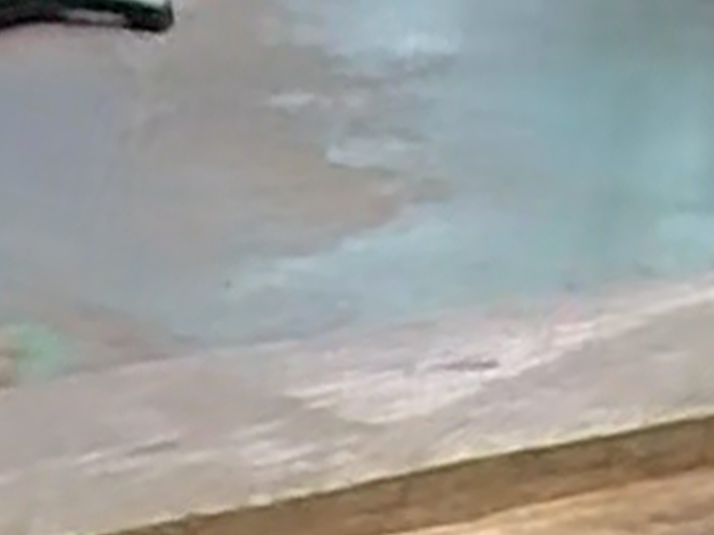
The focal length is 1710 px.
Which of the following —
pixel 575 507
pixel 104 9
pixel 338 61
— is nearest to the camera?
pixel 575 507

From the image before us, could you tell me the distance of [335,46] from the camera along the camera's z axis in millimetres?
2490

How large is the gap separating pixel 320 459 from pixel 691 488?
0.27m

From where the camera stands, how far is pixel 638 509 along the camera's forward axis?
125.2cm

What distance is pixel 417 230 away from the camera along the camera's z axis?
2.02 meters

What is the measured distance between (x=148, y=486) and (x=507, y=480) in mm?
260

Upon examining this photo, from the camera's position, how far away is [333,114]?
2.29 metres

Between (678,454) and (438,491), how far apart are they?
0.18 m

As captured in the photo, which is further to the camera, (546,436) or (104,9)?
(104,9)

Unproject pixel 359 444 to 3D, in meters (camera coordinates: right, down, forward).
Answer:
(0.001, 0.124, 1.216)

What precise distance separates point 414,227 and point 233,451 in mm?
860

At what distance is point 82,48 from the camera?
100.10 inches

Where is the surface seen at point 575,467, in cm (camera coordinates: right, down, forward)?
(15.3, 14.1, 124.6)

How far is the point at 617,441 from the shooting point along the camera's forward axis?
4.118 ft

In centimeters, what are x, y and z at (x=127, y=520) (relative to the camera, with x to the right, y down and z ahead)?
(-14.9, 16.5, 111.1)

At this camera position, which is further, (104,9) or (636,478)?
(104,9)

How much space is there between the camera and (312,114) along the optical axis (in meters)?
2.33

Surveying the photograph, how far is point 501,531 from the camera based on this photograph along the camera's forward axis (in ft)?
4.02

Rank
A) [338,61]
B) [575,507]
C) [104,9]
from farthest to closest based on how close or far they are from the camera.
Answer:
[104,9]
[338,61]
[575,507]

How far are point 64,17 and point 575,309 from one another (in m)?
1.43

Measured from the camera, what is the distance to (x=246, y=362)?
132.6 centimetres

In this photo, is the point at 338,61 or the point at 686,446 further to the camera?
the point at 338,61

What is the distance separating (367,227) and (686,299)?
2.145 feet
